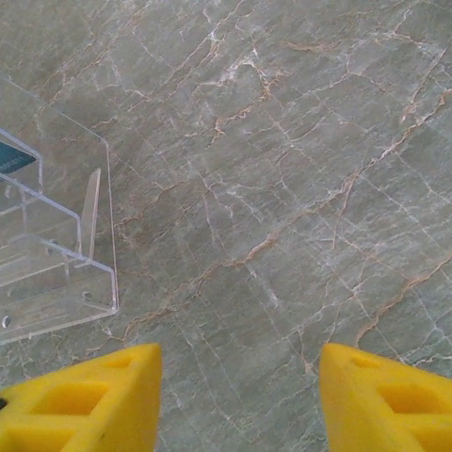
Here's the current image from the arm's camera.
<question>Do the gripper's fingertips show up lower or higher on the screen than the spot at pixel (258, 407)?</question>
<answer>higher</answer>
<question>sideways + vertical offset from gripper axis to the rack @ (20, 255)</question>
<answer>left: 12.8 cm; down: 3.7 cm</answer>
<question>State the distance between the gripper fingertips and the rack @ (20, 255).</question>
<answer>17.5 cm</answer>
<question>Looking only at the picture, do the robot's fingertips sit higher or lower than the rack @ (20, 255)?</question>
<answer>lower</answer>
